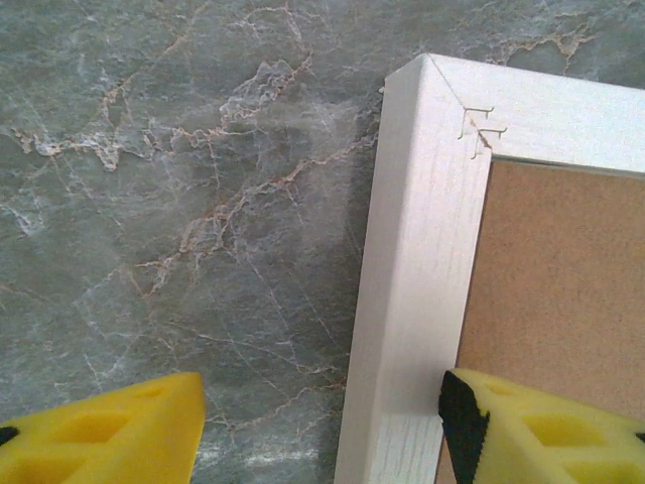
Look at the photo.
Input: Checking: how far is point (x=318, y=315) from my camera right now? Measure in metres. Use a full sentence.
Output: The range from the camera to point (x=318, y=315) is 0.111m.
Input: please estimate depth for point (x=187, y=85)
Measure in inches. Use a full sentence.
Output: The camera sees point (x=187, y=85) at a depth of 3.7in.
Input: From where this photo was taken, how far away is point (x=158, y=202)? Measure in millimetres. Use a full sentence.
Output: From the viewpoint of this photo, point (x=158, y=202) is 99mm away.
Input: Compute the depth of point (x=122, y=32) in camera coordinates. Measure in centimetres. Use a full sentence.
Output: Measured from the camera, point (x=122, y=32) is 9.1cm away.
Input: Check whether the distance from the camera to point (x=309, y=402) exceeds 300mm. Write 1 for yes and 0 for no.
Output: 0
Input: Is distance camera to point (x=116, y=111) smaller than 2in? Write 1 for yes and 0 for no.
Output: 0
